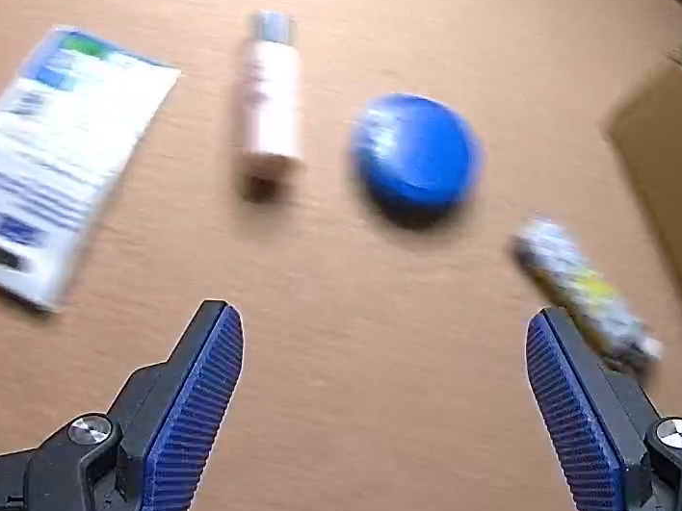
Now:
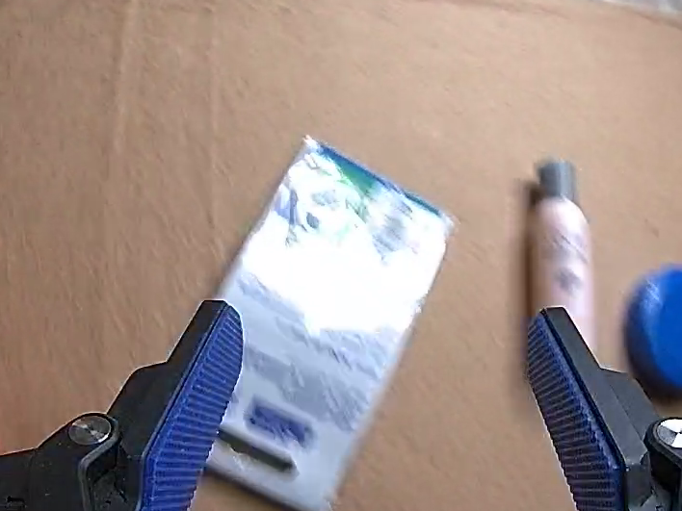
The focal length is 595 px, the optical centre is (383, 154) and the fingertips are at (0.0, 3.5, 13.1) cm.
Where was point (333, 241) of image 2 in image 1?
[69, 92]
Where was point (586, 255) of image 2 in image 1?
[288, 83]
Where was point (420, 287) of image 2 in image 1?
[142, 122]
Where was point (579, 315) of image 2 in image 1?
[274, 129]
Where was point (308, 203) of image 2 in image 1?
[53, 68]
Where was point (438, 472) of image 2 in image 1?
[166, 277]
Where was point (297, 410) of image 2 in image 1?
[32, 217]
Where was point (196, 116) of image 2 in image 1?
out of view
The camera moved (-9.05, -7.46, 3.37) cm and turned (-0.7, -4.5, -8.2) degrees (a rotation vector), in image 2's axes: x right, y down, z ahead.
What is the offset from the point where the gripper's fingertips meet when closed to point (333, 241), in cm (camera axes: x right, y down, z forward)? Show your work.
In image 1: (69, 92)
Lens distortion: too large to triangulate
Depth: about 19.7 cm
Right of the camera = (x - centre x) * depth / focal length = (333 - 383) * 19.7 / 595 = -1.7 cm
Down from the camera = (y - centre y) * depth / focal length = (241 - 154) * 19.7 / 595 = 2.9 cm
Offset = (right, down, depth) - fingertips = (-1.7, 2.9, 19.7) - (0.0, 3.5, 13.1) = (-1.7, -0.6, 6.6) cm
If I closed now, would that point be between the fingertips? no
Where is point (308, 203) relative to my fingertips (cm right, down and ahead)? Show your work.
In image 1: (53, 68)
Lens distortion: too large to triangulate
Depth: about 20.0 cm
Right of the camera = (x - centre x) * depth / focal length = (308 - 383) * 20.0 / 595 = -2.5 cm
Down from the camera = (y - centre y) * depth / focal length = (203 - 154) * 20.0 / 595 = 1.6 cm
Offset = (right, down, depth) - fingertips = (-2.5, 1.6, 20.0) - (0.0, 3.5, 13.1) = (-2.5, -1.9, 6.9) cm
If I closed now, would that point be between the fingertips? no
